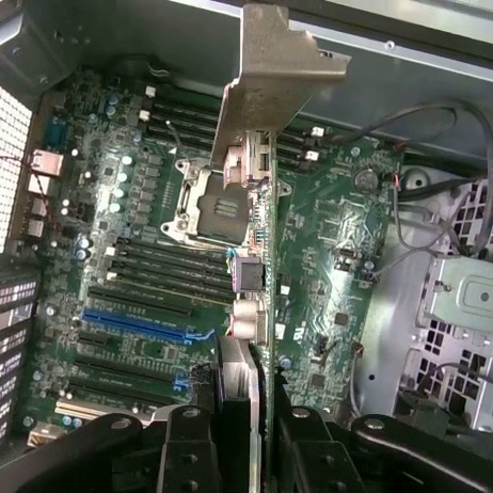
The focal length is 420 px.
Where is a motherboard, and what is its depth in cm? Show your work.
Pixel: (137, 228)
Opposite edges: (34, 245), (367, 309)
Size in the image = √((367 − 34)² + (309 − 245)²) = 339 px
Real size ≈ 29.4 cm
Distance from the camera = focal length × real size / size in the image = 420 × 29.4 / 339 = 36.4 cm
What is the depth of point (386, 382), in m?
0.39
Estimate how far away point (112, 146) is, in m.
0.36
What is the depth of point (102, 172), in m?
0.36
